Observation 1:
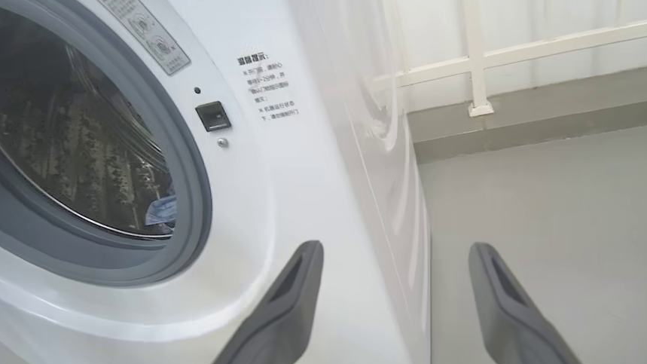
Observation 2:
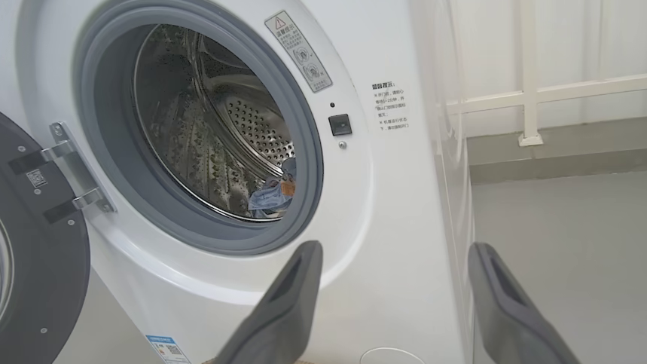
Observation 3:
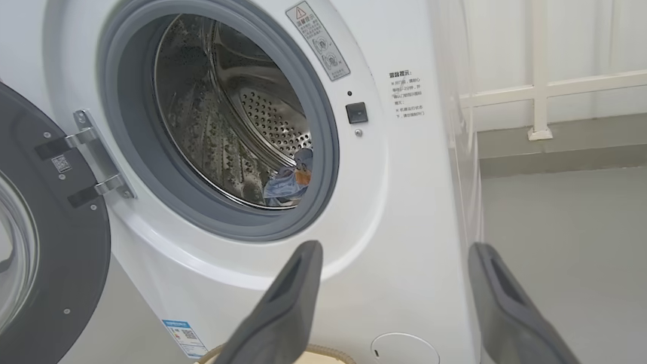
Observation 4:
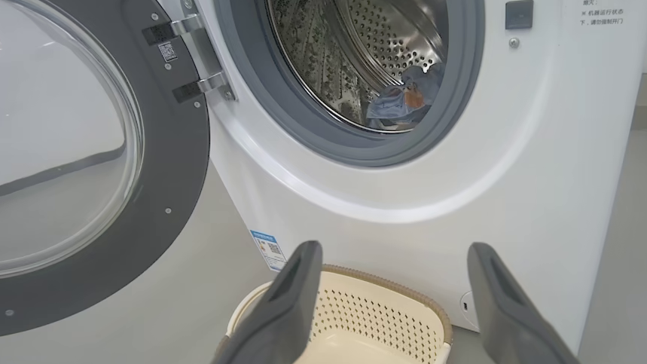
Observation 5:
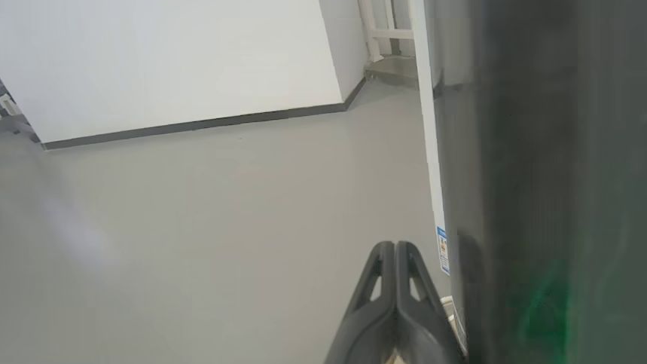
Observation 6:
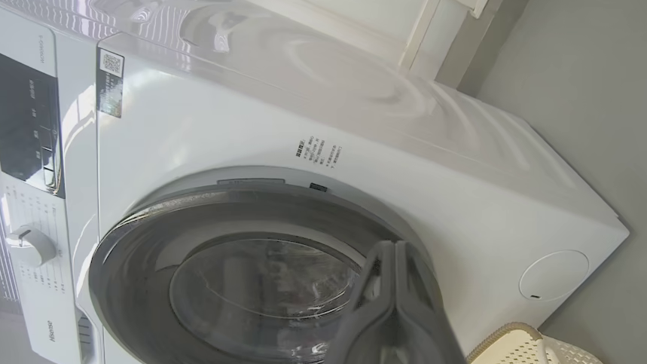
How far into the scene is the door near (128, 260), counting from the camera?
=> about 45.5 centimeters
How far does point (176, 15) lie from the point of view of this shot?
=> about 49.4 centimeters
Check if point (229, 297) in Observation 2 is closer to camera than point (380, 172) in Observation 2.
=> no
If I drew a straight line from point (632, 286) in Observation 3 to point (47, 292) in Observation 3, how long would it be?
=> about 88.4 centimeters
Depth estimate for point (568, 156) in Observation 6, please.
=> about 61.1 centimeters
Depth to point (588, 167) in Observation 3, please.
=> about 92.0 centimeters
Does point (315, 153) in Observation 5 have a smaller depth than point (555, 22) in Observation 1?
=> no
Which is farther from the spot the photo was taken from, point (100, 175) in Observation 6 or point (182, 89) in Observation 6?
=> point (100, 175) in Observation 6
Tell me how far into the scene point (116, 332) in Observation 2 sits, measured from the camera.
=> about 91.2 centimeters
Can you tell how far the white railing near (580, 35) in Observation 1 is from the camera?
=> about 84.4 centimeters
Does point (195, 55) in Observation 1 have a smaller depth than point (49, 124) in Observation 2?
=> yes
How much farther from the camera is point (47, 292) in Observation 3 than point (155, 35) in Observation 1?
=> 23.1 centimeters
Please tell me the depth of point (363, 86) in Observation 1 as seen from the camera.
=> about 36.1 centimeters
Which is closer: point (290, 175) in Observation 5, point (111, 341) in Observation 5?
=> point (111, 341) in Observation 5
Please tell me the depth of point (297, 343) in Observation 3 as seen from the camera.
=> about 7.9 centimeters
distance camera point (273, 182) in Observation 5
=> about 117.2 centimeters
